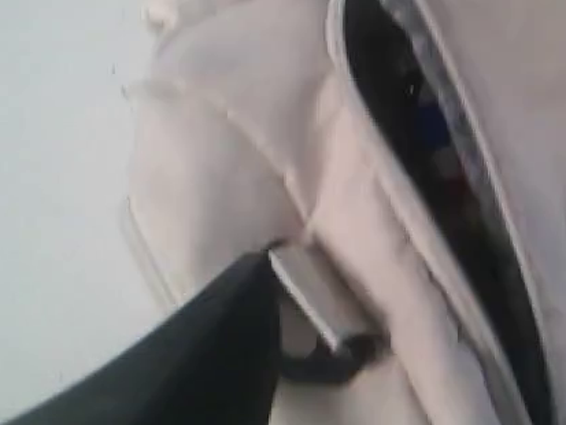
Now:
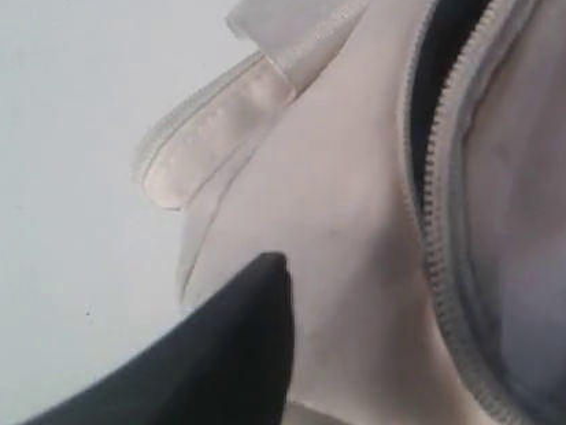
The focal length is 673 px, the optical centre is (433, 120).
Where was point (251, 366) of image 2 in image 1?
on the gripper
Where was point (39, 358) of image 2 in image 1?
out of view
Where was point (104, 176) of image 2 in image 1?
[59, 30]
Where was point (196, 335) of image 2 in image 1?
on the gripper
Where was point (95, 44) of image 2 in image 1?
out of view
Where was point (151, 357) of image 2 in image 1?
on the gripper
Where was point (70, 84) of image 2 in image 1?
out of view
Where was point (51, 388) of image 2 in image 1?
out of view
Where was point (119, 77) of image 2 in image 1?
out of view
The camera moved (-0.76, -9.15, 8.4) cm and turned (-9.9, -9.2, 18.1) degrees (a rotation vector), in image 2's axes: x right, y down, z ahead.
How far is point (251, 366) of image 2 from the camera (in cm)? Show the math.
Match in image 1: it moves with the camera, so can't triangulate
Depth: about 9.6 cm
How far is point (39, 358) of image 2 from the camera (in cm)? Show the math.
Match in image 1: out of view, so can't triangulate
Depth: about 32.0 cm
